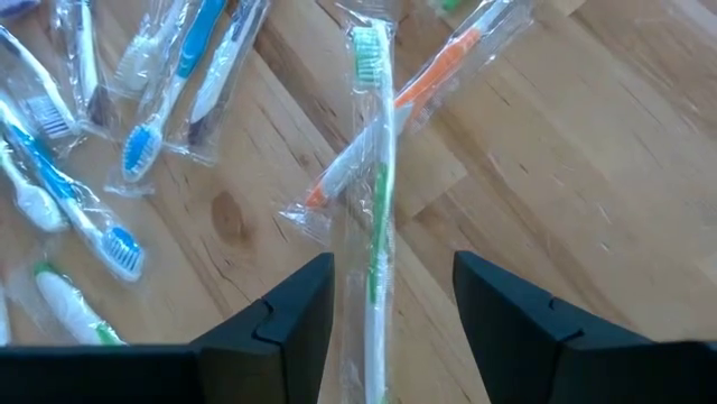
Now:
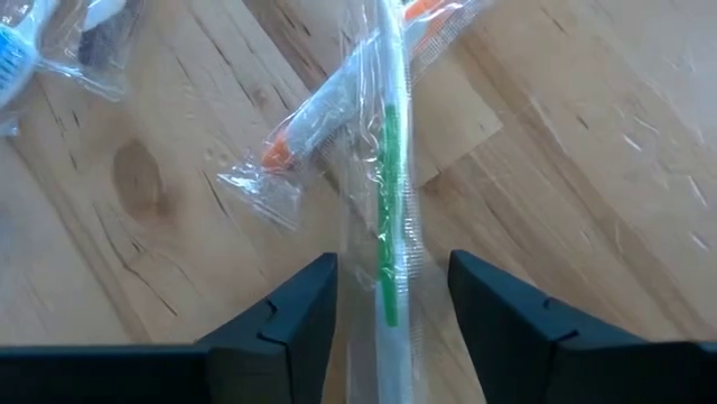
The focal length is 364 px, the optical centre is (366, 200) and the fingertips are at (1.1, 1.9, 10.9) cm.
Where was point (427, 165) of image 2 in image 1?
[417, 201]
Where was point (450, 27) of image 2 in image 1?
[428, 108]
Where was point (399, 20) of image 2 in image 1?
[391, 107]
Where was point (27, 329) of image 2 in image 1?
[165, 318]
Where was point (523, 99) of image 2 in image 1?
[482, 154]
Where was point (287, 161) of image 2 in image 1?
[322, 202]
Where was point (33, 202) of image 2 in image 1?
[163, 235]
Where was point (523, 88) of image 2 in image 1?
[482, 146]
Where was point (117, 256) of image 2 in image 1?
[216, 269]
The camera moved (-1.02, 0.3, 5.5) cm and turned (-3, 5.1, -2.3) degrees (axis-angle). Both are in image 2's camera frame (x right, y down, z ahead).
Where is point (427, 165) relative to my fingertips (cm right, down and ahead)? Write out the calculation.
Same point in image 1: (417, 201)
Lens distortion: small
Without the rotation = (417, 201) rotated by (3, -5.1, 2.3) degrees = (385, 183)
Disparity in x = 385 − 427 = -42 px
Pixels from centre = 385 − 366 = 19 px
Depth = (focal length × move right − pixels from centre × move ahead) / disparity = (364 × (-1.02) − 19 × 5.5) / (-42) = (-371.28 − 104.5) / (-42) = -475.78 / (-42) = 11.3 cm
Right of the camera = (x − centre x) × depth / focal length = (427 − 366) × 11.3 / 364 = 1.9 cm
Down from the camera = (y − centre y) × depth / focal length = (165 − 200) × 11.3 / 364 = -1.1 cm
From the fingertips = (right, down, depth) − fingertips = (1.9, -1.1, 11.3) − (1.1, 1.9, 10.9) = (0.8, -3.0, 0.4) cm
Is that point where the fingertips would close? no
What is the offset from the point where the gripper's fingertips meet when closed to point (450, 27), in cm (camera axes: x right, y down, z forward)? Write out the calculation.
Same point in image 1: (428, 108)
Lens distortion: small
Without the rotation = (428, 108) rotated by (3, -5.1, 2.3) degrees = (400, 91)
Disparity in y = 91 − 27 = 64 px
Pixels from centre = 91 − 200 = -109 px
Depth = (focal length × move down − pixels from centre × move ahead) / disparity = (364 × 0.3 − (-109) × 5.5) / 64 = (109.2 − (-599.5)) / 64 = 708.7 / 64 = 11.1 cm
Right of the camera = (x − centre x) × depth / focal length = (450 − 366) × 11.1 / 364 = 2.6 cm
Down from the camera = (y − centre y) × depth / focal length = (27 − 200) × 11.1 / 364 = -5.3 cm
From the fingertips = (right, down, depth) − fingertips = (2.6, -5.3, 11.1) − (1.1, 1.9, 10.9) = (1.5, -7.2, 0.2) cm
Is that point where the fingertips would close? no
